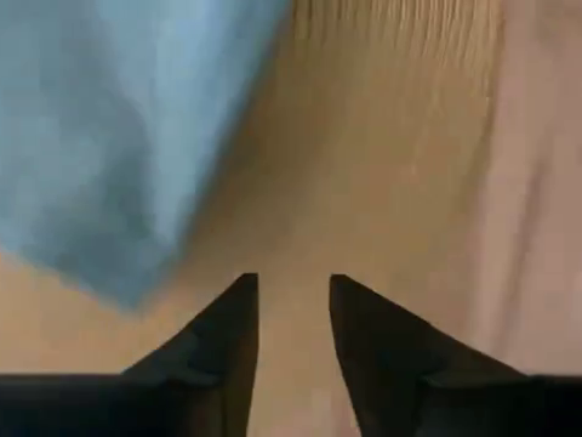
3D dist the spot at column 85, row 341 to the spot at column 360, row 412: 11 cm.
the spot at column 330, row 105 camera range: 13 cm.
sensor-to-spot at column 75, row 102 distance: 12 cm.
